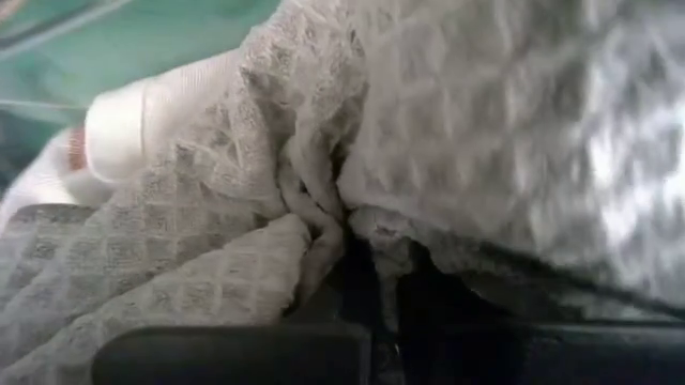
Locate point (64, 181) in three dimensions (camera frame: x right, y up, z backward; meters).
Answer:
(-0.108, 0.005, -0.132)

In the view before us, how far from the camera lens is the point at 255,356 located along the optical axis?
36mm

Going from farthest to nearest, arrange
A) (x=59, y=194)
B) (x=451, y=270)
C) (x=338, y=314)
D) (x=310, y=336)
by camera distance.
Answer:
(x=59, y=194), (x=451, y=270), (x=338, y=314), (x=310, y=336)

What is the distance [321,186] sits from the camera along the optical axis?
0.337ft

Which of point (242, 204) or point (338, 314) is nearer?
point (338, 314)

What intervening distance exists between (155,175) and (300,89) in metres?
0.052

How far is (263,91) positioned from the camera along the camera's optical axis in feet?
0.351

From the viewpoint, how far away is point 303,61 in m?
0.103

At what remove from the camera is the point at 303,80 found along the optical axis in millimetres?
103

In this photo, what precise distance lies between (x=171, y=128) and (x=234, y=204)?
44mm

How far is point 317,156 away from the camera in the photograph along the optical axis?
4.01 inches

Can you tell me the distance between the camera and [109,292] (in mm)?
106

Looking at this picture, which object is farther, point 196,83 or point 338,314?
point 196,83

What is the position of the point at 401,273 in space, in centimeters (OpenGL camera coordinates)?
(1.3, -1.9, -8.2)

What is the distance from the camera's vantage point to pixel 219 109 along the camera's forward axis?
109 millimetres

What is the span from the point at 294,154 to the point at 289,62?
28 millimetres

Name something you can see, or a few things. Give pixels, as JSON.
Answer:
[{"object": "pale waffle-weave towel", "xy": [429, 127]}]

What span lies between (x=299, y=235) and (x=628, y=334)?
0.075m
